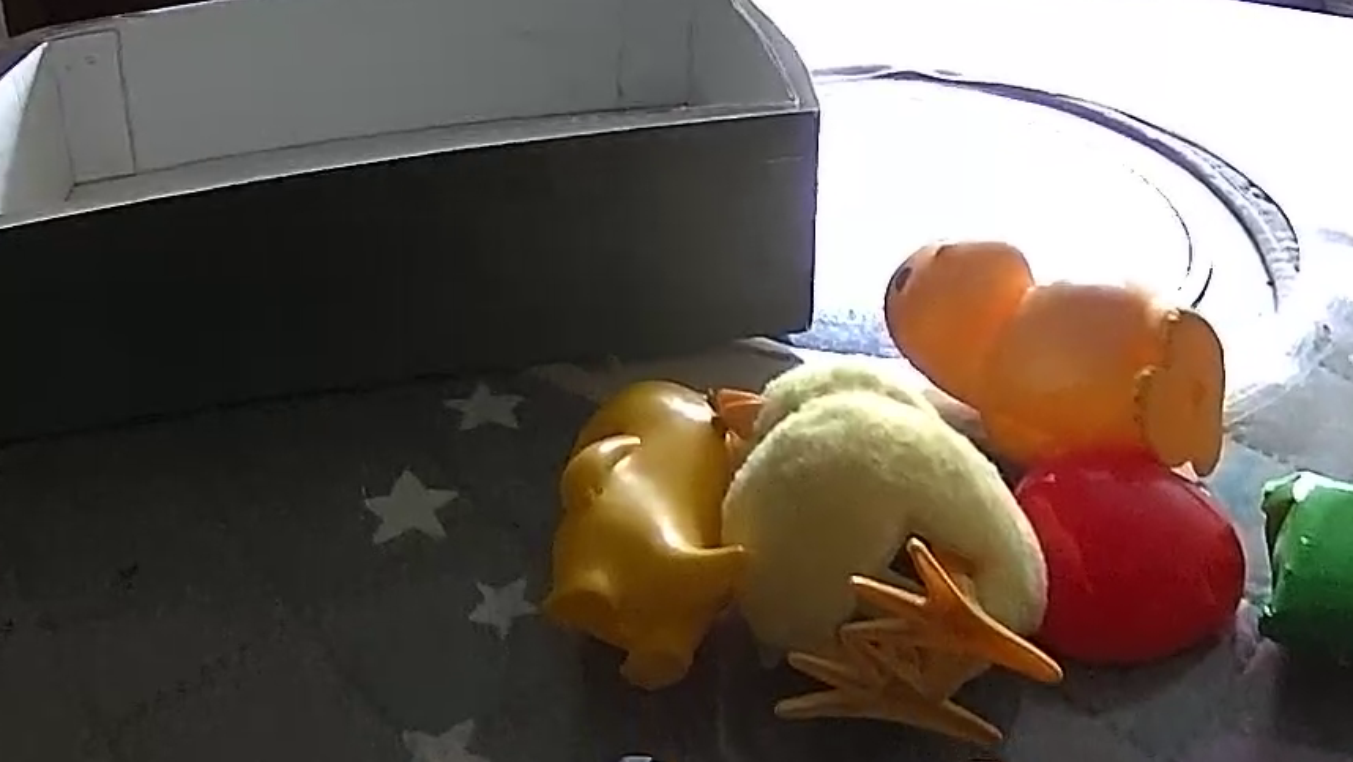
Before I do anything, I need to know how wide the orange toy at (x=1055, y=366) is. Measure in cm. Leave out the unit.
4.5
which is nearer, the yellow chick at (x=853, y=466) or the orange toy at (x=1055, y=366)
yellow chick
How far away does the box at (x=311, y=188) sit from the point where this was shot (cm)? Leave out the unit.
26.4
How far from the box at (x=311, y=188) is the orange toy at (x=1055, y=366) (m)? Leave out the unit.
0.186
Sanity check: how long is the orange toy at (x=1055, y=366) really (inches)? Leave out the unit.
3.5
